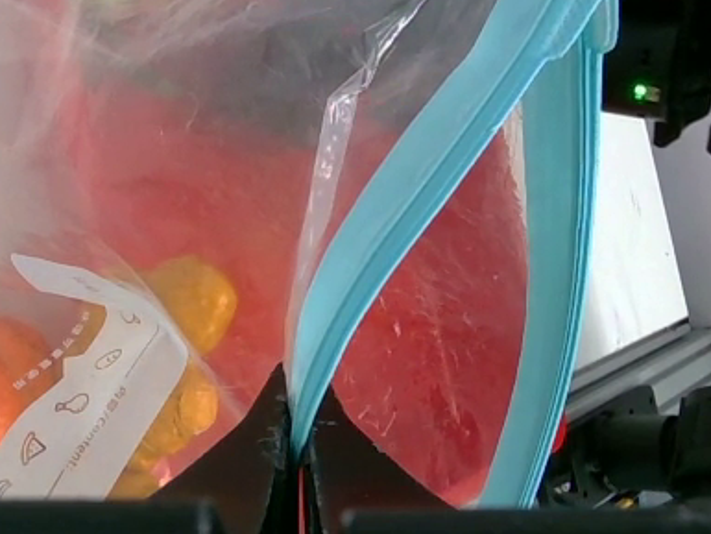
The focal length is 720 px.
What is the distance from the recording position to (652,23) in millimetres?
264

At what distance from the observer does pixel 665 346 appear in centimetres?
77.6

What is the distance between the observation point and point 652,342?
76.4cm

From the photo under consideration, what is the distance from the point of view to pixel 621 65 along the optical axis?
278 mm

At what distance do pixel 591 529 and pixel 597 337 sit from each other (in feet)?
2.238

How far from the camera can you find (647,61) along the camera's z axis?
27.3 centimetres

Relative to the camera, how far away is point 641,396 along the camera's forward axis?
69.3 cm

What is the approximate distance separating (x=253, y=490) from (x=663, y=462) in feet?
1.807

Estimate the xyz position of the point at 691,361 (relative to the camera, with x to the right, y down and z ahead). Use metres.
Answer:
(0.359, 0.101, 0.796)

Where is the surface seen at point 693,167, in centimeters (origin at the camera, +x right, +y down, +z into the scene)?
(38.9, -11.5, 86.4)

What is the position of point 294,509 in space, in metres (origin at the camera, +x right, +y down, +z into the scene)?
(-0.007, 0.026, 0.077)

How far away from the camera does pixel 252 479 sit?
0.283 ft

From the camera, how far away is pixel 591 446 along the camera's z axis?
0.607 meters

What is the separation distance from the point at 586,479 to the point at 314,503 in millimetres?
562

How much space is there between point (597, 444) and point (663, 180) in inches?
16.17

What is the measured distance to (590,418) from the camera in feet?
2.057
